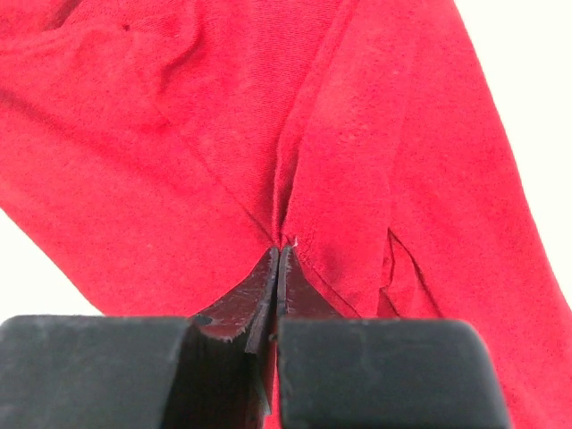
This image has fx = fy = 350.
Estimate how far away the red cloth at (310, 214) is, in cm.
18.5
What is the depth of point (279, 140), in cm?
17.2
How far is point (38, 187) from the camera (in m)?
0.168
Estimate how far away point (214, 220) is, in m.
0.181
